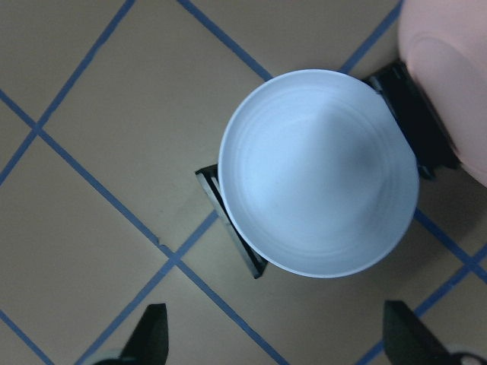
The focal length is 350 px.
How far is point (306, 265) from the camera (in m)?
0.346
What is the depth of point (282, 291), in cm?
42.3
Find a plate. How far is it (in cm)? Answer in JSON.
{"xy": [318, 179], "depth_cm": 38.1}
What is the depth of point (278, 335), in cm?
42.9
